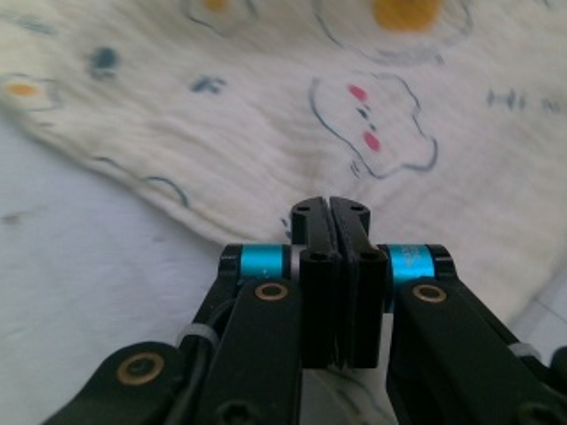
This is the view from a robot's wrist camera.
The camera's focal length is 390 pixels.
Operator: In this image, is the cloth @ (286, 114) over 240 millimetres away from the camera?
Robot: No
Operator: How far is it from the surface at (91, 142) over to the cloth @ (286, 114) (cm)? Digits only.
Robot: 7.8
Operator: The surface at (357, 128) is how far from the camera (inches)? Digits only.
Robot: 6.0
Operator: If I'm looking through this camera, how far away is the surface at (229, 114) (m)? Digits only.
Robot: 0.158
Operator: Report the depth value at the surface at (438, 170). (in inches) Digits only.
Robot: 5.5
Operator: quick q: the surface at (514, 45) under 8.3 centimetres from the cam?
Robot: No
